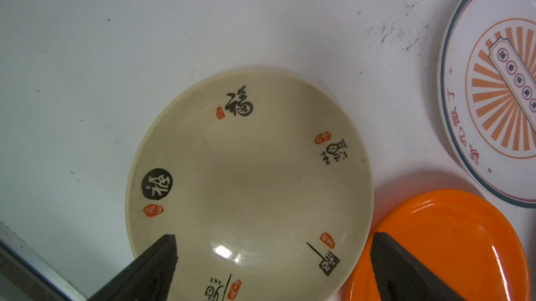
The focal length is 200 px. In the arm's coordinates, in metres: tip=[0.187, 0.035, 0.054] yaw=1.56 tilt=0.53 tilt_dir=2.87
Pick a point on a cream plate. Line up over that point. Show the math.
Cream plate: pixel (250, 177)
Spot straight below the gripper: (263, 211)
Gap right in the picture ≈ -0.009 m
Gap up in the picture ≈ 0.022 m
Picture right, in the arm's axes = (cos(yaw), sin(yaw)) = (cos(1.56), sin(1.56)) = (0.011, 1.000)
Picture up, in the arm's axes = (-sin(yaw), cos(yaw)) = (-1.000, 0.011)
Move = gap right × picture right + gap up × picture up = -0.009 × (0.011, 1.000) + 0.022 × (-1.000, 0.011) = (-0.022, -0.009) m
New position = tip + move = (0.187, 0.035) + (-0.022, -0.009) = (0.165, 0.026) m
Length of the move = √((-0.022)² + (-0.009)²) = 0.024 m
Lined up before the move (within 0.02 m)? 0.024 ≥ 0.02, so no
